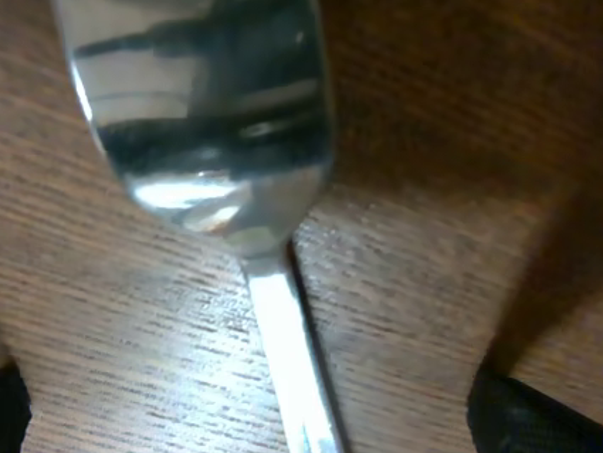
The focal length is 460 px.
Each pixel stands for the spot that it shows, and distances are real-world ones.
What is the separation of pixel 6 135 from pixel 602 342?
4.44 inches

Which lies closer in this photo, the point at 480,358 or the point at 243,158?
the point at 243,158

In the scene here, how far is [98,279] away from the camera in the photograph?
0.255 ft

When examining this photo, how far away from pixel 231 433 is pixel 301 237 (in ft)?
0.177

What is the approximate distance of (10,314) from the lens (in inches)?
3.15

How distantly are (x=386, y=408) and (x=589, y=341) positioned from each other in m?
0.041

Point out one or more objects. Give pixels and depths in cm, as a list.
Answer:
- shiny metal spoon [205,97]: 5.7 cm

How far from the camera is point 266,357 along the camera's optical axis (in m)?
0.091

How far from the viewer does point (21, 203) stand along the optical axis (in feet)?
0.226

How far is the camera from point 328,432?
10.2 cm

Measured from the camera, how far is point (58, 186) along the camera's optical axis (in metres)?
0.068

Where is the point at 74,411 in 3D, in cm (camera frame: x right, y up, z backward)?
(-5.0, -4.0, -9.5)

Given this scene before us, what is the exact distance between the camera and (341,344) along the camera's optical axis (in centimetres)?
9.1

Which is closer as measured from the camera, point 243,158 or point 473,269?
point 243,158

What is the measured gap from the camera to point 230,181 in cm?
6.2

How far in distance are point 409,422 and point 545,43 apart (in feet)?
0.259

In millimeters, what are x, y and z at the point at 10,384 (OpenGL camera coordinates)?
(-57, -31, -83)

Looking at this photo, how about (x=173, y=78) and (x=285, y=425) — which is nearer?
(x=173, y=78)
